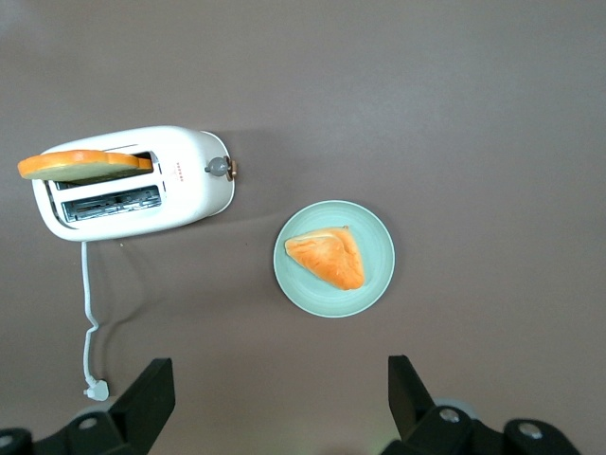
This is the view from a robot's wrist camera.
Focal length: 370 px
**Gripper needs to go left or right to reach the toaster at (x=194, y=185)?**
left

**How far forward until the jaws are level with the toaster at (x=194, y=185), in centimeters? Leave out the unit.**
30.6

